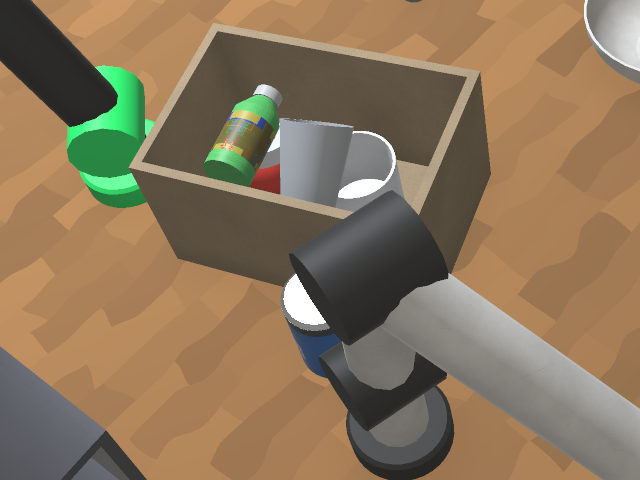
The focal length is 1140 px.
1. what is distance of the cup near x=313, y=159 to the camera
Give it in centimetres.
111.0 cm.
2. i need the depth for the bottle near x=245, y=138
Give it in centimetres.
115.9 cm.
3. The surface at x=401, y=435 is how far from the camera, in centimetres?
104.1 cm.
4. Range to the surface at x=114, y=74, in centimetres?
126.8 cm.
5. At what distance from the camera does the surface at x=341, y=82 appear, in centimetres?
120.6 cm.
